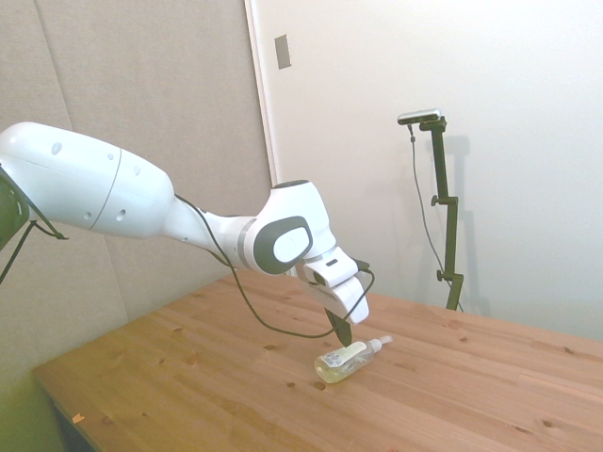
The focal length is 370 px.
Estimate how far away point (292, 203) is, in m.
0.61
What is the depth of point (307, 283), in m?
0.75
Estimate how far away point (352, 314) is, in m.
0.62
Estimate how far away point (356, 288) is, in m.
0.62
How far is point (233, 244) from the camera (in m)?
0.61
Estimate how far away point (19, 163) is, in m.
0.38
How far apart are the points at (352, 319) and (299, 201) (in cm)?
21.5
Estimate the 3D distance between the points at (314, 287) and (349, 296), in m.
0.12
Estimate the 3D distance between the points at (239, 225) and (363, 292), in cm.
23.4
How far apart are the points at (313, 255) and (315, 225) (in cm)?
5.4
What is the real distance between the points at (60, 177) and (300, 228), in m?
0.32
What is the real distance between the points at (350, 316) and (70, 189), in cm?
43.9
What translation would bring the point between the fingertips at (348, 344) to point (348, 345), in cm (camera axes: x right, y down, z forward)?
-0.1, -0.1, -0.9
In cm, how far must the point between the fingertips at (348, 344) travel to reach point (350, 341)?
1.3
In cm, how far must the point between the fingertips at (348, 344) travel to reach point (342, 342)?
1.7
